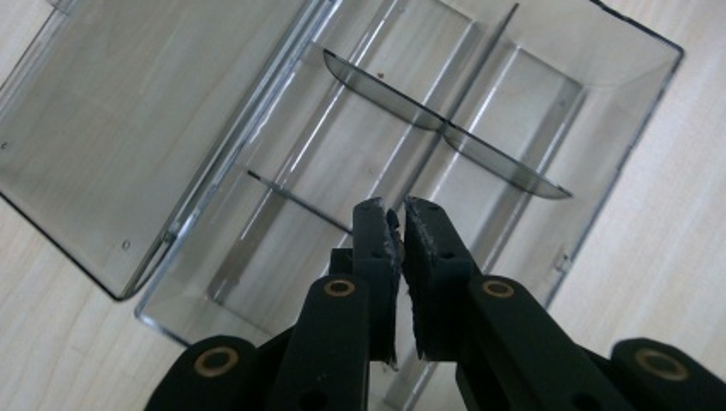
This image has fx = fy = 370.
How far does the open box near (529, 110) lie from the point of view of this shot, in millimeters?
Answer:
180 mm
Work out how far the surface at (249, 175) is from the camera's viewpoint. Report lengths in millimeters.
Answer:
174 mm
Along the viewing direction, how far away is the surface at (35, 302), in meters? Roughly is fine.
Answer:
0.17 m
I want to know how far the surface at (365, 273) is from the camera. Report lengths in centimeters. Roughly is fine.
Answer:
8 cm
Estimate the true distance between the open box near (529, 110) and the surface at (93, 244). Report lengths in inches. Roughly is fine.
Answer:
9 in
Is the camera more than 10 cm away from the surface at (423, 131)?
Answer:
yep
